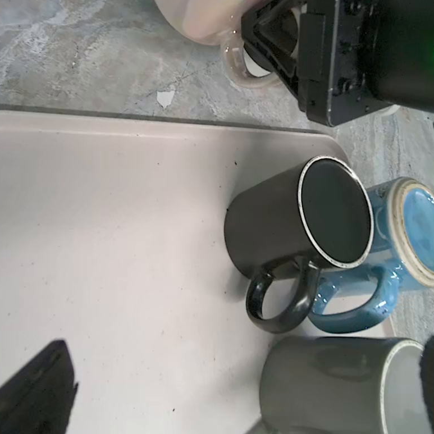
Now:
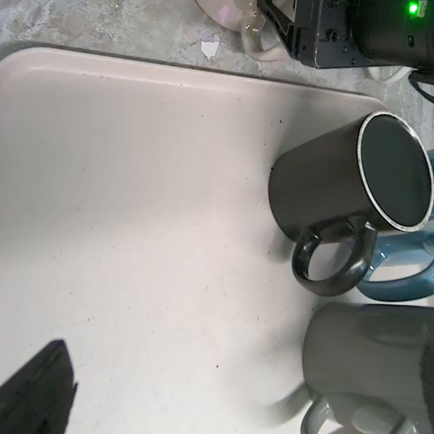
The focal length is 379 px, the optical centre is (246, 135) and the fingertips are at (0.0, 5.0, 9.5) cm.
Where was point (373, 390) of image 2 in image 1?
[325, 424]
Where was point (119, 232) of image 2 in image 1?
[74, 283]
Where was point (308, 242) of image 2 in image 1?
[261, 281]
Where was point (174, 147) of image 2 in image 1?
[130, 196]
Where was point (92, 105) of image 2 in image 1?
[47, 160]
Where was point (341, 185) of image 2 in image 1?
[287, 226]
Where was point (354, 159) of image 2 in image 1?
[296, 204]
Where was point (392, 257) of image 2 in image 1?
[343, 289]
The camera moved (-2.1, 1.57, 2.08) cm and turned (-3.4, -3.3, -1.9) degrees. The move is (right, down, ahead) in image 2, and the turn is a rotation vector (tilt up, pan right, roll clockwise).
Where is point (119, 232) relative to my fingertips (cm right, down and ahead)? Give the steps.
Match in image 1: (74, 283)
Lens distortion: small
Without the rotation = (74, 283) rotated by (3.4, 3.3, 1.9) degrees = (99, 249)
Disparity in x = 99 − 119 = -20 px
Pixels from centre = 99 − 246 = -147 px
Depth = (focal length × move right − pixels from centre × move ahead) ÷ disparity = (379 × (-2.1) − (-147) × 2.08) ÷ (-20) = (-795.9 − (-305.76)) ÷ (-20) = -490.14 ÷ (-20) = 24.5 cm
Right of the camera ≈ -8.2 cm
Down from the camera ≈ 5.9 cm
From the fingertips = (right, down, depth) − fingertips = (-8.2, 5.9, 24.5) − (0.0, 5.0, 9.5) = (-8.2, 0.9, 15.0) cm
Between the fingers? no
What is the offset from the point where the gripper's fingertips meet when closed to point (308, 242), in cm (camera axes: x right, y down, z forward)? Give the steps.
Match in image 1: (261, 281)
Lens distortion: small
Without the rotation = (261, 281) rotated by (3.4, 3.3, 1.9) degrees = (278, 257)
Disparity in x = 278 − 308 = -30 px
Pixels from centre = 278 − 246 = 32 px
Depth = (focal length × move right − pixels from centre × move ahead) ÷ disparity = (379 × (-2.1) − 32 × 2.08) ÷ (-30) = (-795.9 − 66.56) ÷ (-30) = -862.46 ÷ (-30) = 28.7 cm
Right of the camera ≈ 4.7 cm
Down from the camera ≈ 7.6 cm
From the fingertips = (right, down, depth) − fingertips = (4.7, 7.6, 28.7) − (0.0, 5.0, 9.5) = (4.7, 2.6, 19.2) cm
Between the fingers? no
